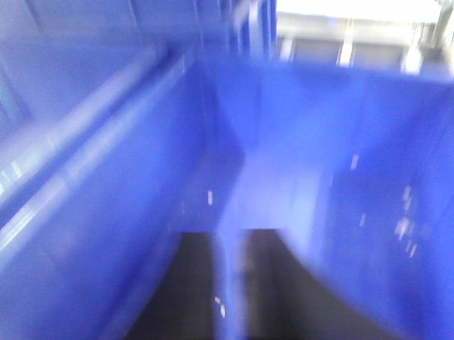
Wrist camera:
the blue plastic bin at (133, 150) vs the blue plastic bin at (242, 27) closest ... the blue plastic bin at (133, 150)
